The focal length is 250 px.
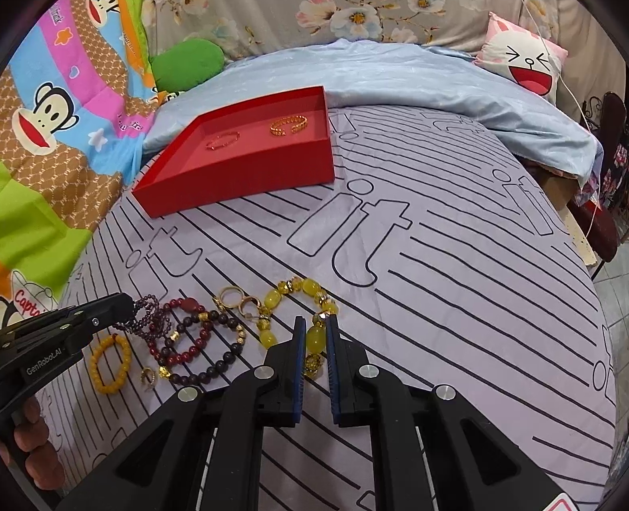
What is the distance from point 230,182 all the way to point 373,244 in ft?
0.512

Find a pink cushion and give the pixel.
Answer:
[523, 62]

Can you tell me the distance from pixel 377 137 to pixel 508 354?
28.7cm

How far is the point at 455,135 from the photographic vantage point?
0.941ft

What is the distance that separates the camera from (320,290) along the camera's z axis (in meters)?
0.174

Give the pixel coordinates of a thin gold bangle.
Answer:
(223, 140)

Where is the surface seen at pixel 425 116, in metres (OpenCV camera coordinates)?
(0.183, -0.233, 0.335)

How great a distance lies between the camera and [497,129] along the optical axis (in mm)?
347

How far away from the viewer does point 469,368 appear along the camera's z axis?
0.121m

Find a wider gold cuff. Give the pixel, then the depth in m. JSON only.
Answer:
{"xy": [288, 125], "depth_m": 0.366}

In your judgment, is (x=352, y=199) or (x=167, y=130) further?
(x=167, y=130)

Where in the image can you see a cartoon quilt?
(55, 127)

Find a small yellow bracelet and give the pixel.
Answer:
[109, 364]

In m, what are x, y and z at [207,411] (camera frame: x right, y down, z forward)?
(-0.033, 0.047, 0.060)

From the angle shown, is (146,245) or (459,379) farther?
(146,245)

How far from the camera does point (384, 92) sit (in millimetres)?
354

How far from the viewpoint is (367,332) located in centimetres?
15.0

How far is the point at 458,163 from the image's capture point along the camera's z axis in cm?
24.1

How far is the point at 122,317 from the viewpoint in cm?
13.5

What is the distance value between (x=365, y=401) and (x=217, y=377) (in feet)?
0.397

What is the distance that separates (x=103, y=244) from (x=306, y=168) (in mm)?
316

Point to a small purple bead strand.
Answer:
(149,314)
